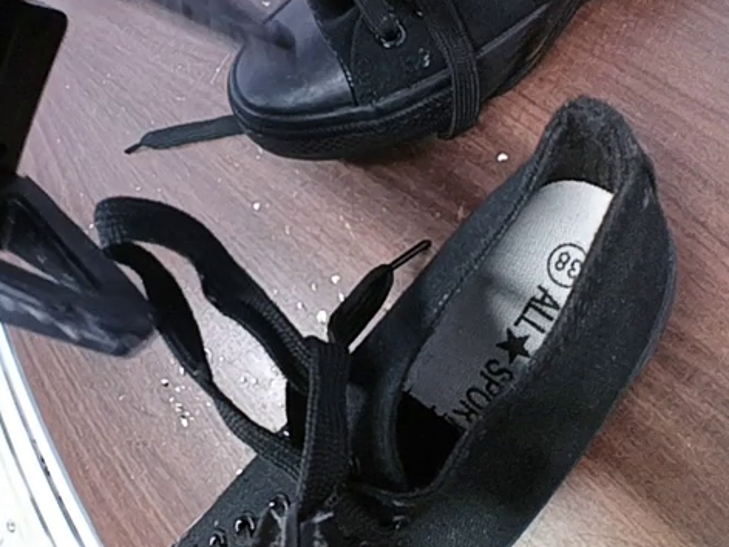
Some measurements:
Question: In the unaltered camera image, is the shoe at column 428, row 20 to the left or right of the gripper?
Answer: Right.

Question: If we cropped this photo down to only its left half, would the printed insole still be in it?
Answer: No.

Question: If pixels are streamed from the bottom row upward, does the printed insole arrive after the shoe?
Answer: No.

